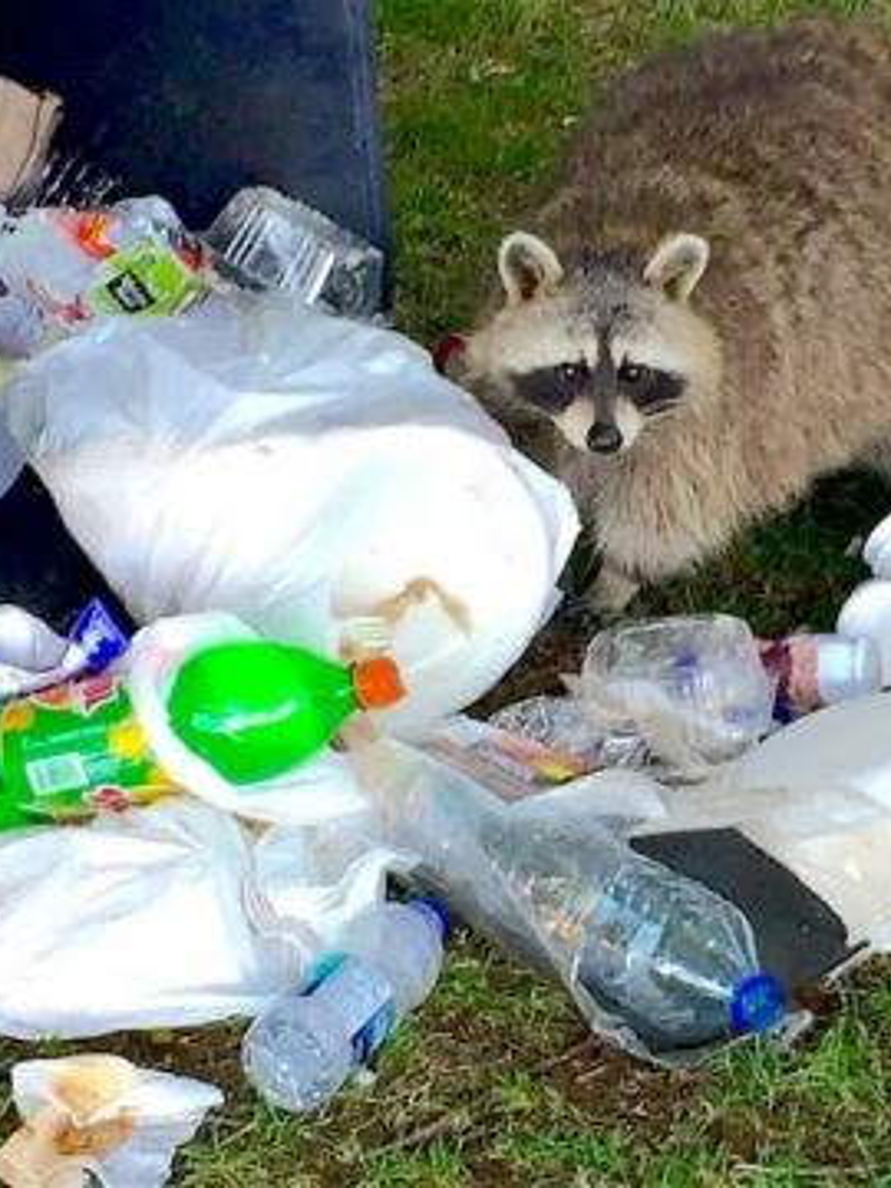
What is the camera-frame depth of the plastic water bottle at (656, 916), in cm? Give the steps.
Edge pixels: (500, 815), (759, 1034)
True size parallel to the image plane: about 37.2 cm
Apparent size = sqrt((759 - 500)^2 + (1034 - 815)^2) = 339 px
Focal length: about 2620 px
Depth = focal length * true size / apparent size = 2620 * 37.2 / 339 = 287.5 cm
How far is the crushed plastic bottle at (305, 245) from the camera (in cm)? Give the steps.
Edge pixels: (202, 234), (385, 289)
True size parallel to the image plane: about 28.2 cm
Apparent size = sqrt((385 - 202)^2 + (289 - 234)^2) = 191 px
Depth = focal length * true size / apparent size = 2620 * 28.2 / 191 = 386.8 cm
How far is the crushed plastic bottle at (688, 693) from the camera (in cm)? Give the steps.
Edge pixels: (577, 693), (775, 693)
True size parallel to the image plane: about 25.0 cm
Apparent size = 775 - 577 = 198 px
Depth = focal length * true size / apparent size = 2620 * 25.0 / 198 = 330.8 cm
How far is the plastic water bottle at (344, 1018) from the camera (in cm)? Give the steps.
Edge pixels: (258, 1094), (443, 912)
True size parallel to the image plane: about 28.4 cm
Apparent size = sqrt((443 - 258)^2 + (1094 - 912)^2) = 260 px
Depth = focal length * true size / apparent size = 2620 * 28.4 / 260 = 286.2 cm
